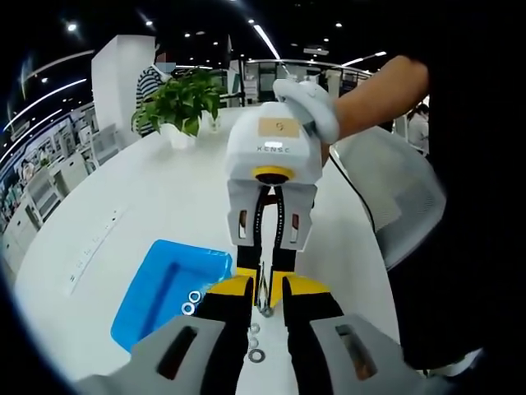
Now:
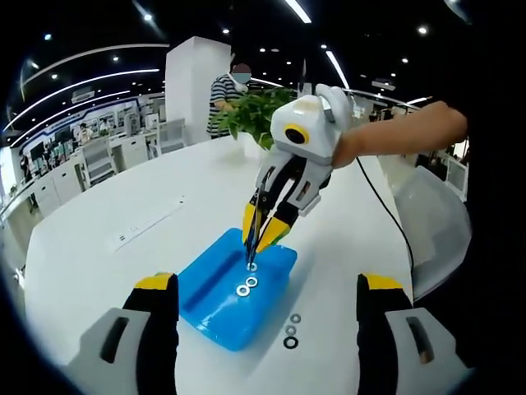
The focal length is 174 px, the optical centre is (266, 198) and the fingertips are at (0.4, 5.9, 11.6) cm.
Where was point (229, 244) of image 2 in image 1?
[161, 259]
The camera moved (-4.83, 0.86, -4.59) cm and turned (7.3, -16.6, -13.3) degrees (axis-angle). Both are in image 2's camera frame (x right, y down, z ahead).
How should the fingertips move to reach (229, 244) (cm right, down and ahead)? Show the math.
Match in image 1: (161, 259)
Lens distortion: too large to triangulate
Depth ~ 28.5 cm
Right of the camera ~ -6.3 cm
Down from the camera ~ 8.0 cm
Offset = (right, down, depth) - fingertips = (-6.3, 8.0, 28.5) - (0.4, 5.9, 11.6) = (-6.7, 2.1, 16.9) cm
Between the fingers? no
